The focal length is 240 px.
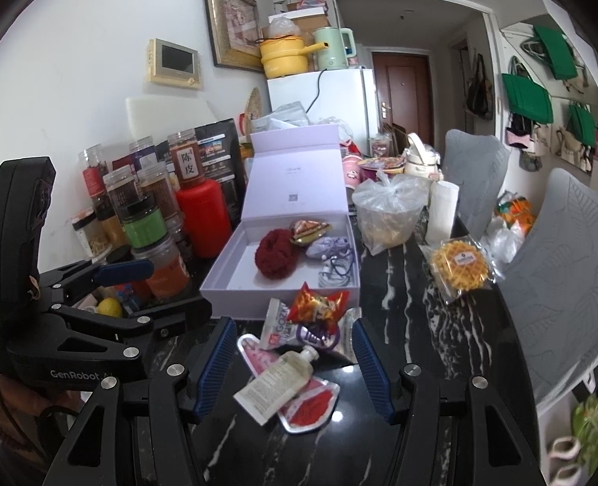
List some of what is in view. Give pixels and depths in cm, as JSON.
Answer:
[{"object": "tube", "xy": [280, 380], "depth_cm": 22.8}]

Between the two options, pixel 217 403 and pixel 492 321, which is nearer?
pixel 217 403

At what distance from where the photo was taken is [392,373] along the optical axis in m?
0.07

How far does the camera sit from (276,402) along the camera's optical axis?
0.669ft

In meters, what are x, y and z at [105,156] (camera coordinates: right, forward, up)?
(-0.431, 0.391, 0.202)

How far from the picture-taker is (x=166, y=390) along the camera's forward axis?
0.197 ft

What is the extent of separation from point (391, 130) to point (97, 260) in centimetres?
137.2

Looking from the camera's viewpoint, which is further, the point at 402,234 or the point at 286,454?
the point at 402,234

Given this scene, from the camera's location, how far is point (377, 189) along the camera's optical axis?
17.51 inches

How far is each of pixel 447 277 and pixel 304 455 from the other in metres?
0.30

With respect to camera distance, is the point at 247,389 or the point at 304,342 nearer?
the point at 247,389

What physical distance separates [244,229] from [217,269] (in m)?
0.15

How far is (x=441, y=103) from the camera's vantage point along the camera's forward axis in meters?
2.65

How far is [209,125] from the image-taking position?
1.626 ft

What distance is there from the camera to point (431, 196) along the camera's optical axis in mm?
427

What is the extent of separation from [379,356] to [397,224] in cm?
35.6

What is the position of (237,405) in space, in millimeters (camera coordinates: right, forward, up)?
(-68, 222, -181)

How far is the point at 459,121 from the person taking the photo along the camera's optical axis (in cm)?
232.1
